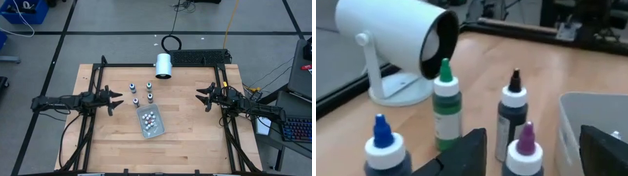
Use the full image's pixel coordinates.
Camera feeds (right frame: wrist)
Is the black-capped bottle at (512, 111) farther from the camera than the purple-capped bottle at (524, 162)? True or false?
true

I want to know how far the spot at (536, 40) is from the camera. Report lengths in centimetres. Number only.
71.8

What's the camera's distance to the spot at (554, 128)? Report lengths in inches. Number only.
14.4

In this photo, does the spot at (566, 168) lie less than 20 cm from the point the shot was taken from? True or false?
false

